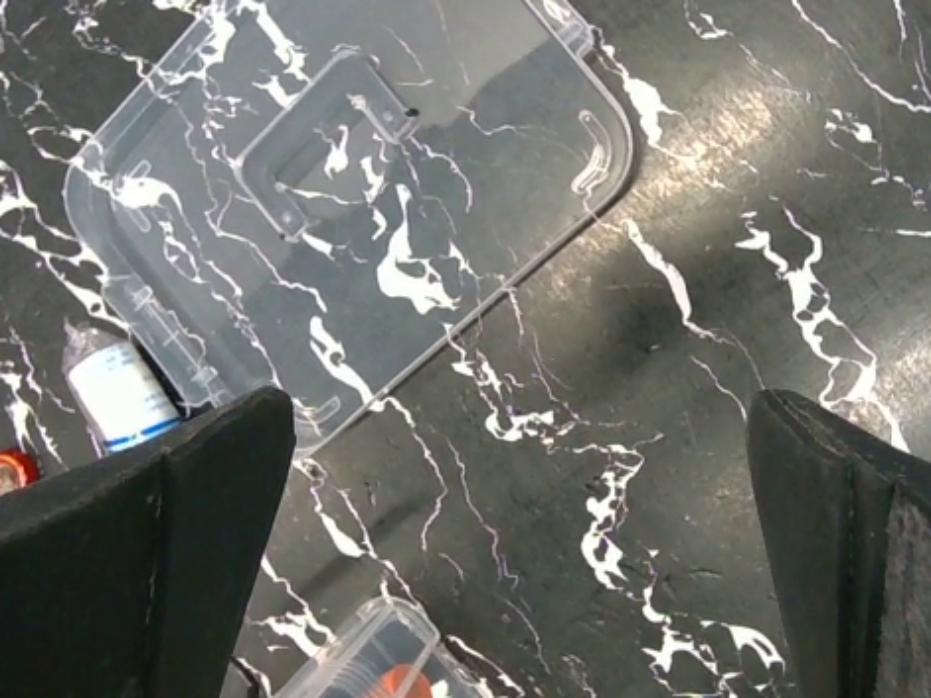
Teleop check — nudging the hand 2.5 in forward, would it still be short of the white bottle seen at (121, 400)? Yes.
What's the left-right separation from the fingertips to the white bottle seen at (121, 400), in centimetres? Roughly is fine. Left: 19 cm.
